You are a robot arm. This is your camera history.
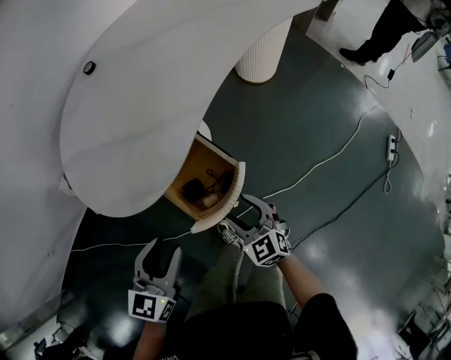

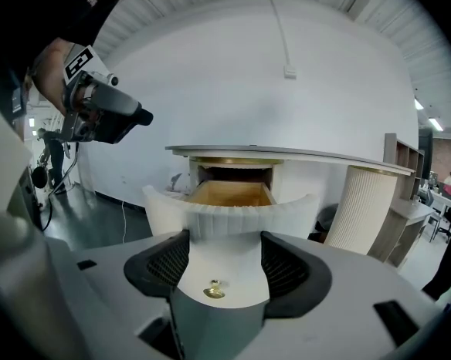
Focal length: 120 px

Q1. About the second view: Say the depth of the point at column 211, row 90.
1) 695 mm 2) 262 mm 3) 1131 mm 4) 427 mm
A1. 1)

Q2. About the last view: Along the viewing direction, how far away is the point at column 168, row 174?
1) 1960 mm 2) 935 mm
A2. 2)

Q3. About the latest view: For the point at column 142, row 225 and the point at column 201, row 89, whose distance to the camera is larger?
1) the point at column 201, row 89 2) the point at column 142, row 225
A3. 2)

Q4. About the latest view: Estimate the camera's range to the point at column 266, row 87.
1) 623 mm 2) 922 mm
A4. 1)

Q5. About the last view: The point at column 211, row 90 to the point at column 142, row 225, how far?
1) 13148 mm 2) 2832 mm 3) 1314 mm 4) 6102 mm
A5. 3)

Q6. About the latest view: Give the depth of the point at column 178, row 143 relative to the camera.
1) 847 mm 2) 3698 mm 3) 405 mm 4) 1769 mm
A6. 1)

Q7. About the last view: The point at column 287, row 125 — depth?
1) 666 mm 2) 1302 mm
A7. 1)

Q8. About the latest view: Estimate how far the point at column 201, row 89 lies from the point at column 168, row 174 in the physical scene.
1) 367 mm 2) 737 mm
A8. 2)

